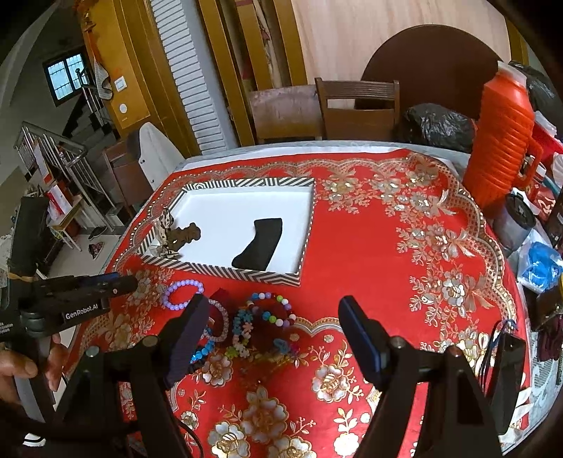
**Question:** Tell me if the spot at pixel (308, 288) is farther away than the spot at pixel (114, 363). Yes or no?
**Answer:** yes

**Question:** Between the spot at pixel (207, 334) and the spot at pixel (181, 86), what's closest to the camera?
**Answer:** the spot at pixel (207, 334)

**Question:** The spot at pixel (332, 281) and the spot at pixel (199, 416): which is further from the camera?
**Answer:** the spot at pixel (332, 281)

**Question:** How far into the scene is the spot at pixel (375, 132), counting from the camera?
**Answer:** 826 millimeters

